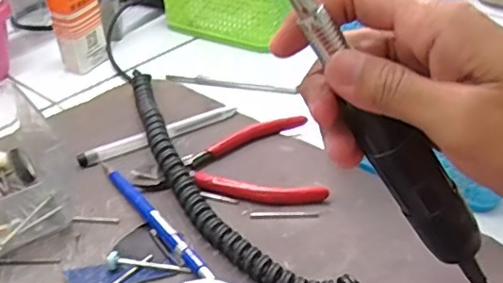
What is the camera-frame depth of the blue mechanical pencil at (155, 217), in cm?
35.8
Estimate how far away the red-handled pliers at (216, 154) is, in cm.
38.6
